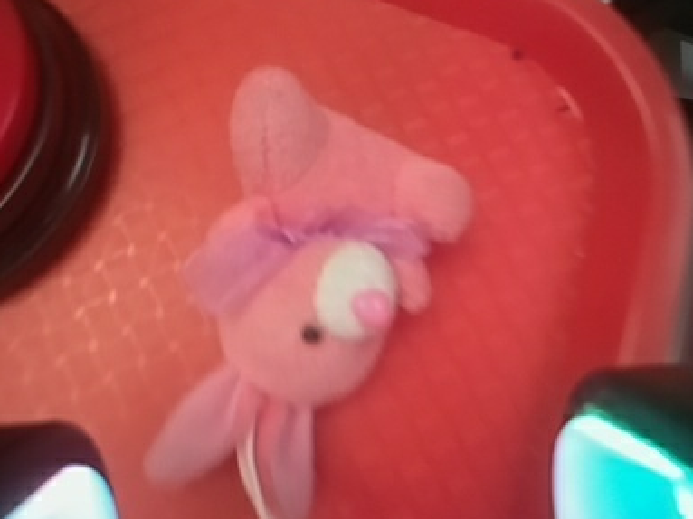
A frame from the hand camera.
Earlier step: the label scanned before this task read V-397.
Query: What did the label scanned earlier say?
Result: The label scanned earlier read V-397.
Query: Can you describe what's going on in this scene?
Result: A pink plush bunny with a purple ribbon is lying on a red tray with a textured surface. A round red and black object sits at the upper left, and the dark gripper fingers with pale, glossy areas show at the lower corners.
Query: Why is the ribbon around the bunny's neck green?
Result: The ribbon around the bunny's neck isn't green; it's light purple.
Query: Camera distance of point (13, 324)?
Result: 5.4 in
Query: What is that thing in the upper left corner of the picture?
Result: It's a round object with a red top and a black base, only partly in view.
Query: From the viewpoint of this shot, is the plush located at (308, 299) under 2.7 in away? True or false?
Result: False
